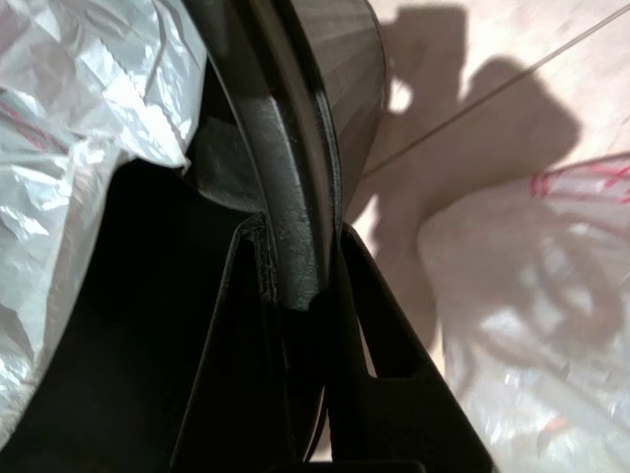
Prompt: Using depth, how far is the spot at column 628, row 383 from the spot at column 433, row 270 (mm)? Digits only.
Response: 135

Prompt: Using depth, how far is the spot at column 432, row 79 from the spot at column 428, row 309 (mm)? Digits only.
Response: 191

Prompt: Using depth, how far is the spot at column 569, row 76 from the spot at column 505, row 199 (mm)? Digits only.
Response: 95

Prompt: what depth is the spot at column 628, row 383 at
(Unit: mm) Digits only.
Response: 260

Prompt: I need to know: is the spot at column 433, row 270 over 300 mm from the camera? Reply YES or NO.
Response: YES

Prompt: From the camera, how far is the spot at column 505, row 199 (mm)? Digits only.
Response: 361

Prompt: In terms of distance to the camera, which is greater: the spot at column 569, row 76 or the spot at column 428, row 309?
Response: spot at column 428, row 309

